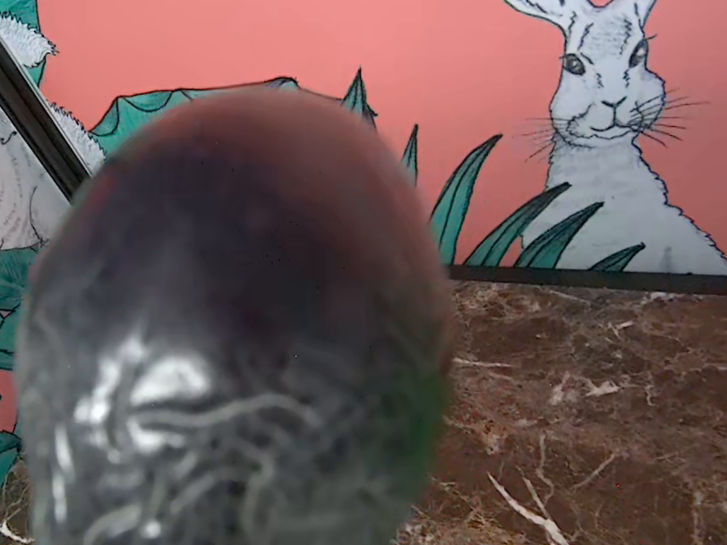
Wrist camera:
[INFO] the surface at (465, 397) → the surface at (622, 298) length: 13.6 cm
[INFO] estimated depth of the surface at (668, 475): 44.5 cm
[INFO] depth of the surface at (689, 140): 49.1 cm
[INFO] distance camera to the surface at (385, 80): 50.7 cm
